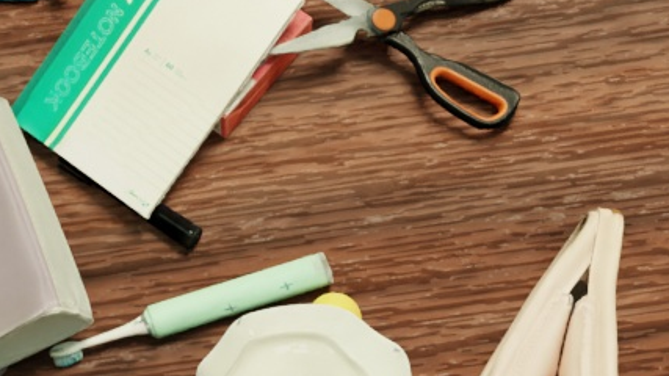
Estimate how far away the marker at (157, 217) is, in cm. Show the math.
Opposite edges: (60, 157), (195, 247)
Actual size across the line of sight ≈ 12.9 cm
Size in pixels = sqrt((195 - 60)^2 + (247 - 157)^2) = 162 px
Focal length ≈ 1440 px
Distance from the camera = focal length * actual size / size in pixels = 1440 * 12.9 / 162 = 114.7 cm
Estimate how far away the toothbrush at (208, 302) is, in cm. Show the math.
Opposite edges: (49, 355), (329, 266)
Actual size across the line of sight ≈ 22.4 cm
Size in pixels = sqrt((329 - 49)^2 + (355 - 266)^2) = 294 px
Distance from the camera = focal length * actual size / size in pixels = 1440 * 22.4 / 294 = 109.7 cm
